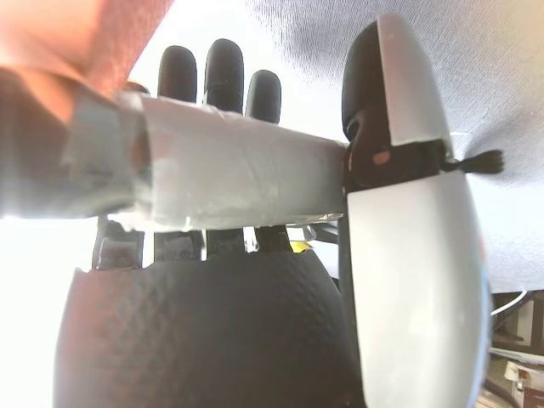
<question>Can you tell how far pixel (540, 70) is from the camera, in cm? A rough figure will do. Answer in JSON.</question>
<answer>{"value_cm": 11}</answer>
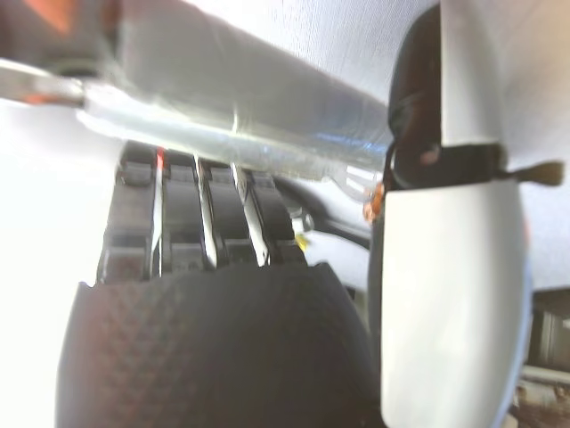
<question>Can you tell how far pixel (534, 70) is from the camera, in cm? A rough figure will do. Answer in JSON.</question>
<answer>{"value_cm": 13}</answer>
